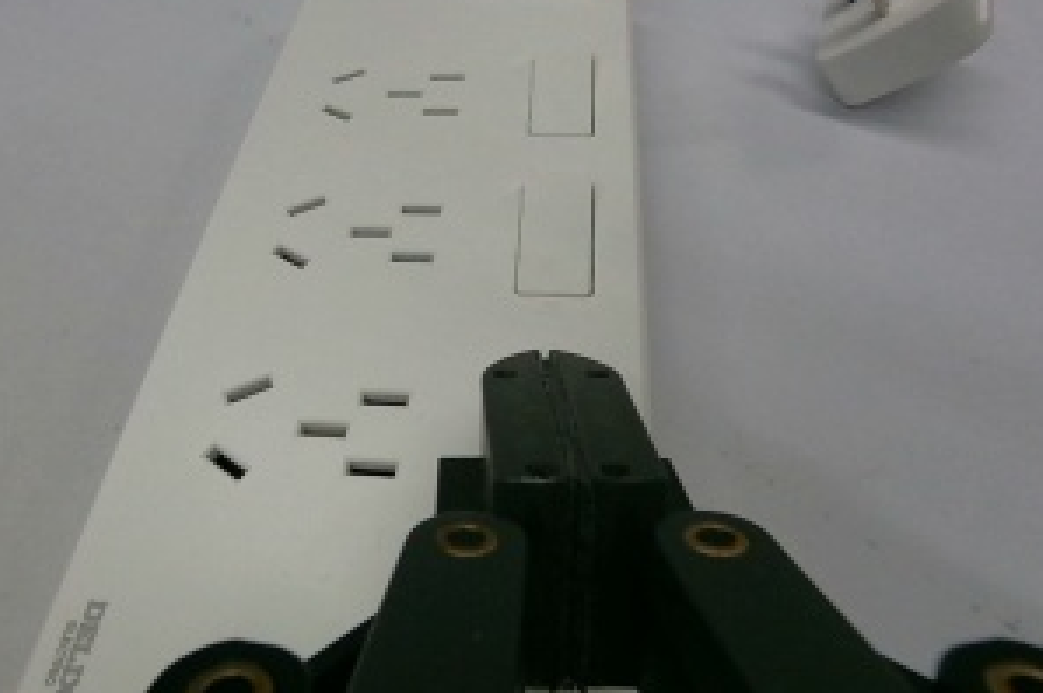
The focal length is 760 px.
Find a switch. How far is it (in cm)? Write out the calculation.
Location: (554, 257)
Endpoints: (519, 234), (593, 234)
Apparent span = 593 - 519 = 74 px
Actual span ≈ 1.4 cm
Depth = focal length * actual span / apparent span = 760 * 1.4 / 74 = 14.4 cm
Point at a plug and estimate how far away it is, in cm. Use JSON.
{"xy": [908, 22], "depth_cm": 17.2}
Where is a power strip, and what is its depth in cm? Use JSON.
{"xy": [421, 246], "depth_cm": 14.2}
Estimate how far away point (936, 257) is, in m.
0.165
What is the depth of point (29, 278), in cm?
17.9
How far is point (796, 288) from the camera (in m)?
0.162
